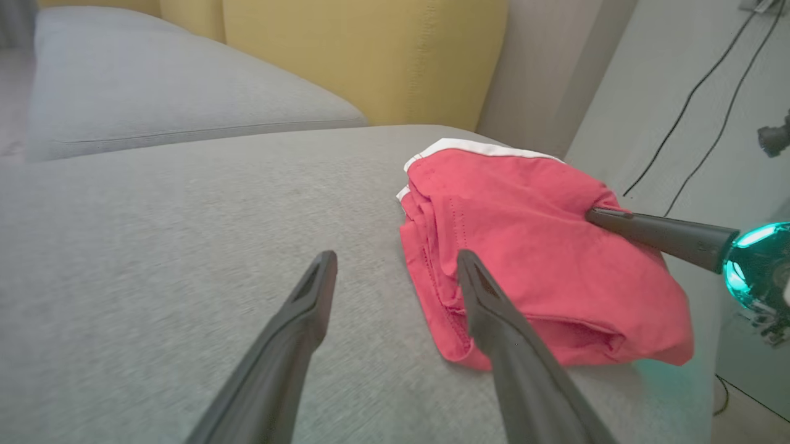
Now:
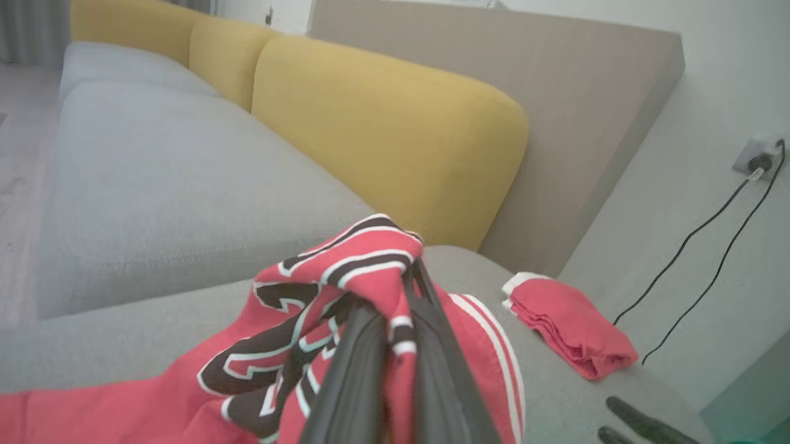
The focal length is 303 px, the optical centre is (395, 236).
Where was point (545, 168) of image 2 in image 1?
[530, 35]
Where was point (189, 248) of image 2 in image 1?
[158, 129]
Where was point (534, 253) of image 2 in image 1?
[526, 134]
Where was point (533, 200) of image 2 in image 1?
[521, 75]
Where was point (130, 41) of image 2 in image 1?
[100, 0]
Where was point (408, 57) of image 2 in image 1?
out of view
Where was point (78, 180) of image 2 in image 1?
[50, 89]
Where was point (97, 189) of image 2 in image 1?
[67, 91]
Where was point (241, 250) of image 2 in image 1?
[211, 132]
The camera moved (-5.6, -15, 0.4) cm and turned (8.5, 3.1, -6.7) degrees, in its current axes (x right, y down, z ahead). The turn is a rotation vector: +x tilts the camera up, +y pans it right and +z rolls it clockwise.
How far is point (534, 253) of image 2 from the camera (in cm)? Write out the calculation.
In image 1: (526, 134)
Lens distortion: small
With the camera's turn undone = (526, 134) rotated by (-8.5, -3.1, 6.7) degrees = (511, 197)
Disparity in y = 197 - 253 = -56 px
Pixels from centre = 197 - 236 = -39 px
Depth = (focal length * move down - pixels from centre * move ahead) / disparity = (303 * (-15) - (-39) * 0.4) / (-56) = (-4545 - (-15.6)) / (-56) = -4529.4 / (-56) = 80.9 cm
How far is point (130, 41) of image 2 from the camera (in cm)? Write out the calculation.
In image 1: (100, 0)
Lens distortion: too large to triangulate
Depth ≈ 181.3 cm
